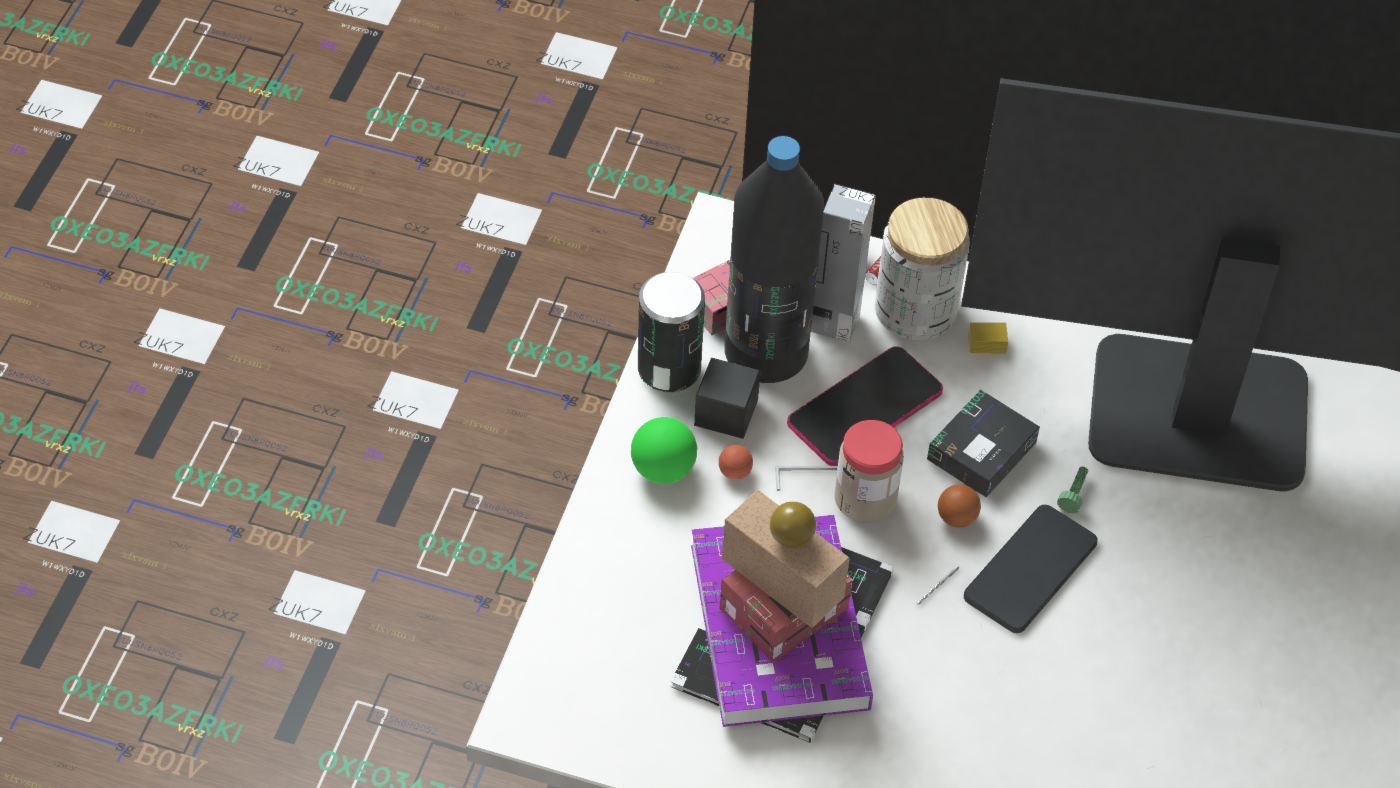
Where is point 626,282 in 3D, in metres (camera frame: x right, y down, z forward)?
(-0.108, -0.163, 3.969)

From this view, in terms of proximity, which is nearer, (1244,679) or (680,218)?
(1244,679)

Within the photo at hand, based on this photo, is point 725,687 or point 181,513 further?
point 181,513

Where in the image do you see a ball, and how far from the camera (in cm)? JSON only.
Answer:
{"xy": [792, 524], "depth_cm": 245.2}

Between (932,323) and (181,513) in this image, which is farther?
(181,513)

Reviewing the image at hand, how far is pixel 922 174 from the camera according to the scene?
3.179 metres

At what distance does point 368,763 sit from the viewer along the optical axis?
11.391 feet

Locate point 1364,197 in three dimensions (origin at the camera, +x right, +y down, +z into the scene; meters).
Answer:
(0.613, -0.181, 2.497)

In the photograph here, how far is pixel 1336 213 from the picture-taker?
2520mm

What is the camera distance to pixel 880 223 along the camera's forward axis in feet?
10.721

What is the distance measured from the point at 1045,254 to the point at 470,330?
1.440 m

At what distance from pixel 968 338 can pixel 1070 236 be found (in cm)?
26.6

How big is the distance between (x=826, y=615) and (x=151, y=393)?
1.555 meters

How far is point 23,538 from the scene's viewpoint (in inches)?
144.20

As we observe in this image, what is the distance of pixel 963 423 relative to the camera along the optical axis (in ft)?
8.984

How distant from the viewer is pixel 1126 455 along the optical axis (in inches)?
108.05

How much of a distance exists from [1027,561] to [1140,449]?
186 millimetres

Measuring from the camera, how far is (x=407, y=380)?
12.620 ft
